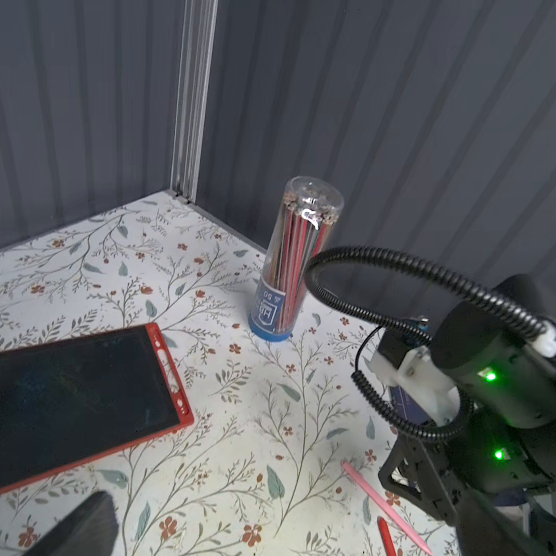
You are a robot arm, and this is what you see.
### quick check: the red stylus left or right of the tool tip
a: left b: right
b

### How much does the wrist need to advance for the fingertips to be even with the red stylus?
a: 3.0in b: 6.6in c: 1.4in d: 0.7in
b

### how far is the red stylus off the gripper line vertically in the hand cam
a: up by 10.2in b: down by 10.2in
b

